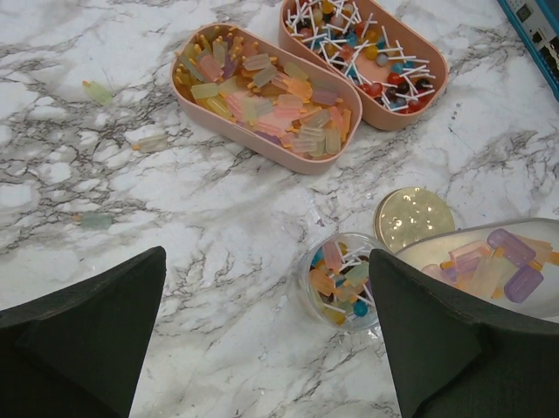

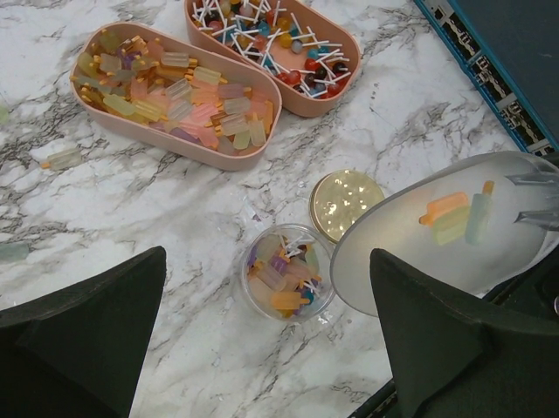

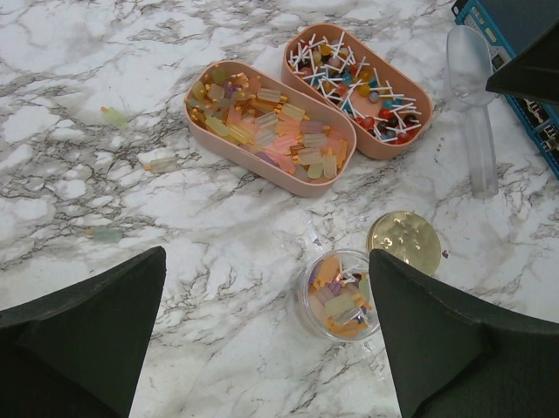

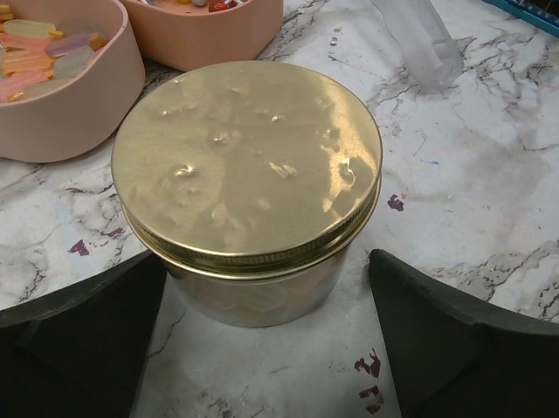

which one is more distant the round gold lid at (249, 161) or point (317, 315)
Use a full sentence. Given the round gold lid at (249, 161) and point (317, 315), the farther one from the lens is point (317, 315).
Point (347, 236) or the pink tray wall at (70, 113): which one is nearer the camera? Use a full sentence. Between point (347, 236) and the pink tray wall at (70, 113), the one more in the foreground is point (347, 236).
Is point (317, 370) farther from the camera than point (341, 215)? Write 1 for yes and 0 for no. 1
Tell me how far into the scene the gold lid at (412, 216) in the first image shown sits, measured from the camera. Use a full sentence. The gold lid at (412, 216) in the first image shown has a depth from the camera of 35.6 cm.
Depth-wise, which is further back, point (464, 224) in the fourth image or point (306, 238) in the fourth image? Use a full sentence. Between point (464, 224) in the fourth image and point (306, 238) in the fourth image, the object deeper in the scene is point (464, 224) in the fourth image.
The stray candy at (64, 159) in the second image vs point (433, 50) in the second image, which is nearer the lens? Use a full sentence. Weighing the stray candy at (64, 159) in the second image against point (433, 50) in the second image for camera distance, the nearer is the stray candy at (64, 159) in the second image.
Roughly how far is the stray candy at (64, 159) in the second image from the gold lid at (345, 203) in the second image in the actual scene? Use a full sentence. The segment joining the stray candy at (64, 159) in the second image and the gold lid at (345, 203) in the second image has a length of 28.0 cm.
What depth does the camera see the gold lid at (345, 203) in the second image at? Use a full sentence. The gold lid at (345, 203) in the second image sits 36.2 cm from the camera.
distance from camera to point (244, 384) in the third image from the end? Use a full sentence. The camera depth at point (244, 384) in the third image from the end is 31.3 cm.
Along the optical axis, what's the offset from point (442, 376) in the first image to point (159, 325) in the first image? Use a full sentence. Compared with point (442, 376) in the first image, point (159, 325) in the first image is farther from the lens by 23.4 cm.
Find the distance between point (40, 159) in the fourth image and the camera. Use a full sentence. Point (40, 159) in the fourth image is at a depth of 17.4 cm.
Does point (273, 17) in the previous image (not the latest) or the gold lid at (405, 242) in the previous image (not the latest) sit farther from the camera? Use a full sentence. Of the two, point (273, 17) in the previous image (not the latest) and the gold lid at (405, 242) in the previous image (not the latest), the farther is point (273, 17) in the previous image (not the latest).
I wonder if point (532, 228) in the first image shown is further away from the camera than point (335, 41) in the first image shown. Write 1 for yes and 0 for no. 0
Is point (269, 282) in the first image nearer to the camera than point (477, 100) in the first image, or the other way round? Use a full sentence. Measured from the camera, the closer of point (477, 100) in the first image and point (269, 282) in the first image is point (269, 282) in the first image.
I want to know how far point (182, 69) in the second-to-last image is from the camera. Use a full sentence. Seen from the camera, point (182, 69) in the second-to-last image lies at a depth of 42.8 cm.
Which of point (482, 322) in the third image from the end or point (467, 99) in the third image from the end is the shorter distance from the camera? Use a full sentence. Comparing point (482, 322) in the third image from the end with point (467, 99) in the third image from the end, the nearer to the camera is point (482, 322) in the third image from the end.
